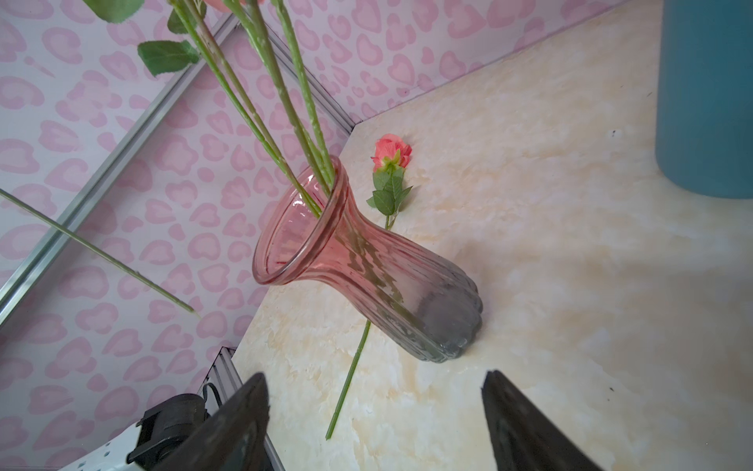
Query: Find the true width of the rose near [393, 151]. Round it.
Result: I'd put it at 7 centimeters.
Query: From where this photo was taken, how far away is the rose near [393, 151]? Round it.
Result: 52 centimeters from the camera.
